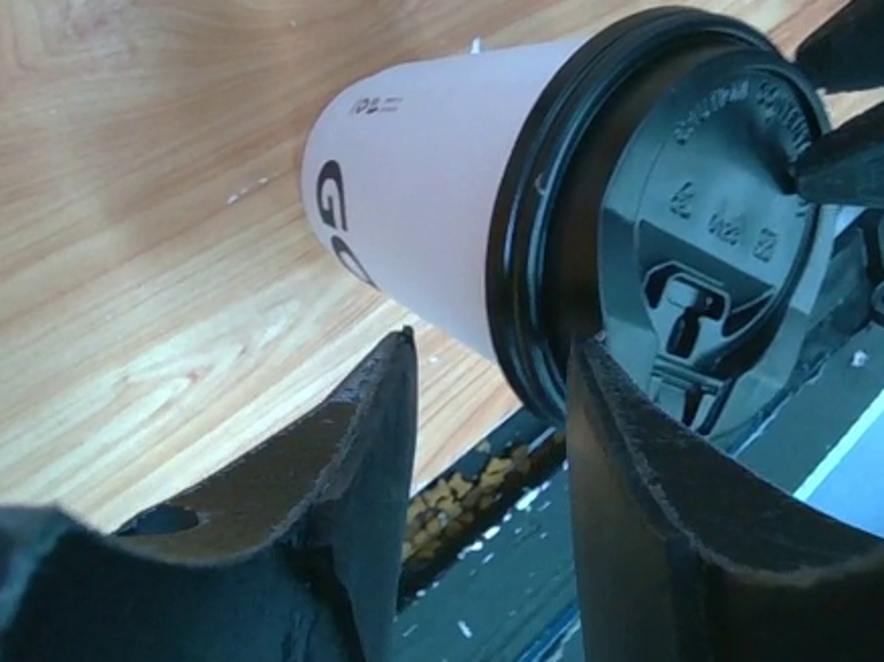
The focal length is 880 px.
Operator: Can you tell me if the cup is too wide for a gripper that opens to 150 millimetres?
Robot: no
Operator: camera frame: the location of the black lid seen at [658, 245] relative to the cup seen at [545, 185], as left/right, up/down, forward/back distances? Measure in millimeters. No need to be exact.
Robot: 21 millimetres right, 10 millimetres down, 10 millimetres forward
